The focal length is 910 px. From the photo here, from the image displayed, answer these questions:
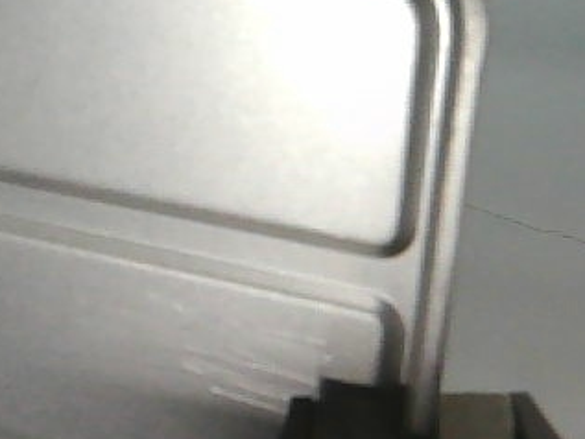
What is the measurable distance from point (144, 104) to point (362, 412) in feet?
0.160

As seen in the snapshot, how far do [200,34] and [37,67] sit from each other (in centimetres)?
2.3

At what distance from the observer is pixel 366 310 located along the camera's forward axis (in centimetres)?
11.9

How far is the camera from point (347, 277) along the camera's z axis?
11.8 centimetres

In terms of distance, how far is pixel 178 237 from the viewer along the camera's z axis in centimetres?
12.4

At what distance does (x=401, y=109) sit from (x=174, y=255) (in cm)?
3.6

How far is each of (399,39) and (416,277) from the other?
3.0 centimetres

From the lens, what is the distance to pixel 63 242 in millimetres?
129

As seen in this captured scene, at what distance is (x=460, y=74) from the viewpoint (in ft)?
0.363

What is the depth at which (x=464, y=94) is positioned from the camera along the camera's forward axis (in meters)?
0.111

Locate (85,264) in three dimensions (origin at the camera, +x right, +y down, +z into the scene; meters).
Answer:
(-0.028, 0.006, 0.128)

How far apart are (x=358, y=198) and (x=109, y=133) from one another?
34 millimetres

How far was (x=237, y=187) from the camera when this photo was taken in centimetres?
12.0

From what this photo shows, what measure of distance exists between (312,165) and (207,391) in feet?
0.114

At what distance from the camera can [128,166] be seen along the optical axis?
0.125 metres

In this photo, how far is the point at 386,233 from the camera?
11.8cm

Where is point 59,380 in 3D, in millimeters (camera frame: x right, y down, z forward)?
(-32, 23, 134)

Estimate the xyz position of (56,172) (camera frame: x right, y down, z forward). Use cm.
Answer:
(-3.1, -0.6, 12.8)
